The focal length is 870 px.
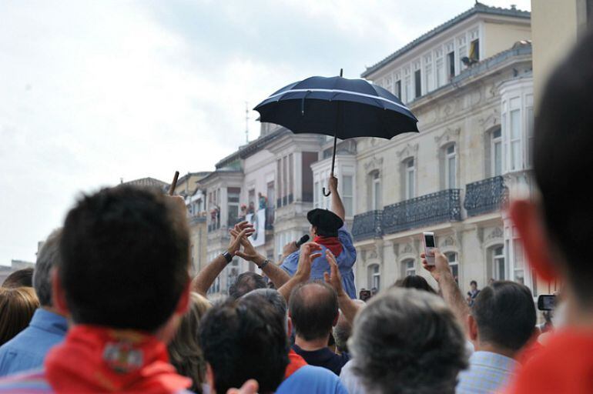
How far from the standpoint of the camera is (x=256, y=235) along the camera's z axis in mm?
51875

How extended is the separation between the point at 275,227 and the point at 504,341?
45.8 m

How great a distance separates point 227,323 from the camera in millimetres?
3383

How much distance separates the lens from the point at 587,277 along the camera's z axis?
4.06 feet

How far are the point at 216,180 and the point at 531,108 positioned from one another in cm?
3490

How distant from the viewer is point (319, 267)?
7.21 metres

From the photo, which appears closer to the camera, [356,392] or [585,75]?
[585,75]

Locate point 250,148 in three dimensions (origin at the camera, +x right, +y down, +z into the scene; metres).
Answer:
(-2.89, -3.09, 55.16)

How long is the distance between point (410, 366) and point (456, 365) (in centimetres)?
16

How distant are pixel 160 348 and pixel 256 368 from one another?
1.55 meters

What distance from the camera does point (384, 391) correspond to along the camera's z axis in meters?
2.62

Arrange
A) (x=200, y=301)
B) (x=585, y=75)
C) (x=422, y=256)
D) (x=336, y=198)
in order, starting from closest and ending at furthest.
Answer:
(x=585, y=75), (x=200, y=301), (x=422, y=256), (x=336, y=198)

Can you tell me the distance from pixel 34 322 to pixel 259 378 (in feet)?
3.11

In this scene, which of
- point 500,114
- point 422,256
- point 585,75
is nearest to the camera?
point 585,75

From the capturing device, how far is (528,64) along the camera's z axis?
28.7 metres

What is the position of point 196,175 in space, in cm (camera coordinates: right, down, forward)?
(-834, -183, 7306)

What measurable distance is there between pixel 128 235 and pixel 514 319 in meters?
2.64

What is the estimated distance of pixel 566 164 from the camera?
1.19m

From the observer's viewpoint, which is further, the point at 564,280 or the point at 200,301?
the point at 200,301

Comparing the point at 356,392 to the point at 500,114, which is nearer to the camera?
the point at 356,392

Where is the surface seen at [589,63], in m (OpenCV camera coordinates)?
(0.40, -0.18, 1.20)

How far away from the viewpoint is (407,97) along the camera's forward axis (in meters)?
36.5

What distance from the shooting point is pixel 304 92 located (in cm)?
858
